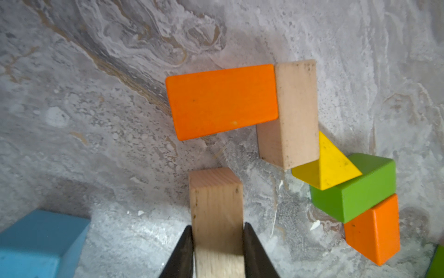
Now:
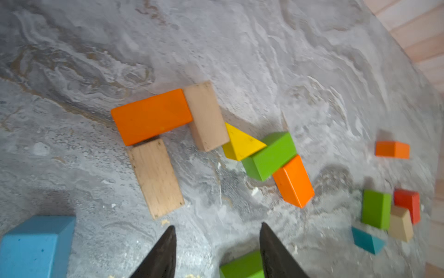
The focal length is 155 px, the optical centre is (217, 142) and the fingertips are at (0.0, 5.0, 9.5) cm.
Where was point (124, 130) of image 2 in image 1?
[181, 115]
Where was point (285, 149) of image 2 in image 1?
[384, 184]
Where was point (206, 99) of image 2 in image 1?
[304, 89]
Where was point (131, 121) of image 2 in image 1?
[193, 103]
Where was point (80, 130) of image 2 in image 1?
[113, 100]
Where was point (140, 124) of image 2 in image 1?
[204, 111]
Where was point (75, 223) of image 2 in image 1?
[89, 228]
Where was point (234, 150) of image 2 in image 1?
[320, 174]
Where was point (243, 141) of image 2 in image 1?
[335, 163]
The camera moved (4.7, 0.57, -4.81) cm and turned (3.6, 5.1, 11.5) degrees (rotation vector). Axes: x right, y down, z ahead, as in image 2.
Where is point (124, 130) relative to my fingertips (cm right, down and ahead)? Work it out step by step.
In image 1: (181, 115)
Lens distortion: small
With the camera's turn undone = (181, 115) rotated by (-3.6, -5.1, -11.5) degrees = (163, 134)
Parallax in x = 163 - 124 = 39 px
Pixels from centre = 163 - 217 = -54 px
Depth = (focal length * move right - pixels from centre * move ahead) / parallax = (155 * 4.7 - (-54) * (-4.81)) / 39 = (728.5 - 259.74) / 39 = 468.76 / 39 = 12.0 cm
Right of the camera = (x - centre x) * depth / focal length = (124 - 217) * 12.0 / 155 = -7.2 cm
Down from the camera = (y - centre y) * depth / focal length = (130 - 142) * 12.0 / 155 = -0.9 cm
Offset = (right, down, depth) - fingertips = (-7.2, -0.9, 12.0) - (0.0, 5.0, 9.5) = (-7.2, -5.9, 2.5) cm
If I closed now, would that point be between the fingertips? no
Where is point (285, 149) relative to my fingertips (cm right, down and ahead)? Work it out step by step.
In image 1: (384, 184)
Lens distortion: small
With the camera's turn undone = (384, 184) rotated by (-3.6, -5.1, -11.5) degrees = (364, 160)
Parallax in x = 364 - 285 = 79 px
Pixels from centre = 364 - 217 = 147 px
Depth = (focal length * move right - pixels from centre * move ahead) / parallax = (155 * 4.7 - 147 * (-4.81)) / 79 = (728.5 - (-707.07)) / 79 = 1435.57 / 79 = 18.2 cm
Right of the camera = (x - centre x) * depth / focal length = (285 - 217) * 18.2 / 155 = 8.0 cm
Down from the camera = (y - centre y) * depth / focal length = (149 - 142) * 18.2 / 155 = 0.8 cm
Offset = (right, down, depth) - fingertips = (8.0, 0.8, 18.2) - (0.0, 5.0, 9.5) = (8.0, -4.2, 8.7) cm
If I closed now, would that point be between the fingertips? no
